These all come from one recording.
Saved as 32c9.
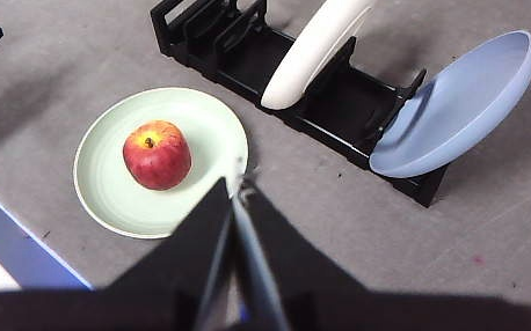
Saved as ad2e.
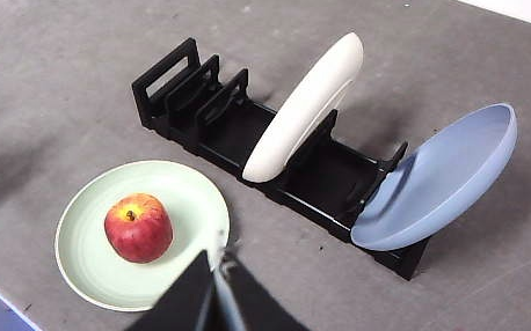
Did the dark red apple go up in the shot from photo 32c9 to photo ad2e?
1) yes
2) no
2) no
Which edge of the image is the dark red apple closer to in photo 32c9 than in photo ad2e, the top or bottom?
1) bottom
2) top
2) top
